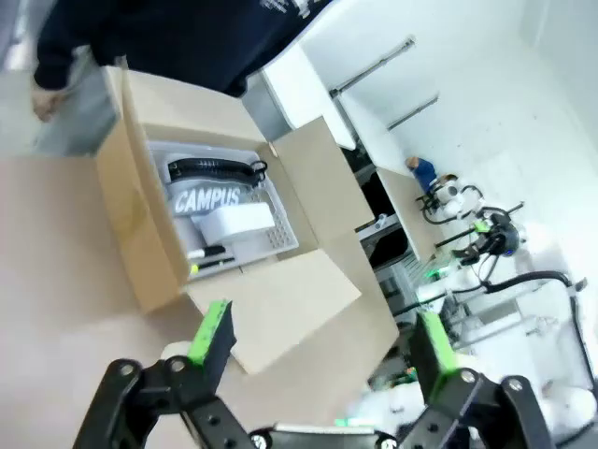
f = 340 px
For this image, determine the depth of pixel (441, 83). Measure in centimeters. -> 290.1 cm
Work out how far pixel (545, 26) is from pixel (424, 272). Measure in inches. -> 98.5 in
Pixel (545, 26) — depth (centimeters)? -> 203.3 cm
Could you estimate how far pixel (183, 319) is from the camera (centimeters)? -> 47.4 cm
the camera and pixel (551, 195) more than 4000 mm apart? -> nope
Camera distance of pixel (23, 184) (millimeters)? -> 343 mm
